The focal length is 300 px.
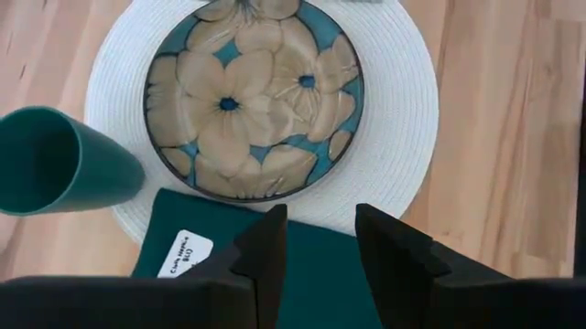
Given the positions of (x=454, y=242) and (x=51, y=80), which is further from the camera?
(x=51, y=80)

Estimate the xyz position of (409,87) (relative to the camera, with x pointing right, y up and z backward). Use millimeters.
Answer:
(116, 81, -299)

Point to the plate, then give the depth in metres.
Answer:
(252, 95), 0.300 metres

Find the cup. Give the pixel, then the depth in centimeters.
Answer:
(59,159), 26.0 centimeters

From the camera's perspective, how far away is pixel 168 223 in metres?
0.285

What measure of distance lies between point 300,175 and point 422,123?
0.436 ft

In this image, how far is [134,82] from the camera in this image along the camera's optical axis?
1.053 feet

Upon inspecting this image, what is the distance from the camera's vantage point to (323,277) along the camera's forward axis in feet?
0.884

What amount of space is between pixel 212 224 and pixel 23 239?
0.673ft

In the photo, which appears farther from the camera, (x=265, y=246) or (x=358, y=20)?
(x=358, y=20)

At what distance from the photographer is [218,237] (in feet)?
0.925

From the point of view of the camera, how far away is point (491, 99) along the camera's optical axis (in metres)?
0.294

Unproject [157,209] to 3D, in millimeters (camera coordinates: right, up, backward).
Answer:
(-135, -42, -288)

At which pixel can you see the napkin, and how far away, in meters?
(320, 266), 0.271 meters

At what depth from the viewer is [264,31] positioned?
308mm

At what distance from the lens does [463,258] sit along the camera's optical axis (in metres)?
0.066

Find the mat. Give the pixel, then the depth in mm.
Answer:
(412, 110), 295 mm

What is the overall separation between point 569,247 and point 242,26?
0.379 m

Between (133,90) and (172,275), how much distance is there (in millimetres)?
200

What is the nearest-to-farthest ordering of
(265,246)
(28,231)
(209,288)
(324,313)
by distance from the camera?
(209,288)
(265,246)
(324,313)
(28,231)

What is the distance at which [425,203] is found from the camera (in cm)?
28.2
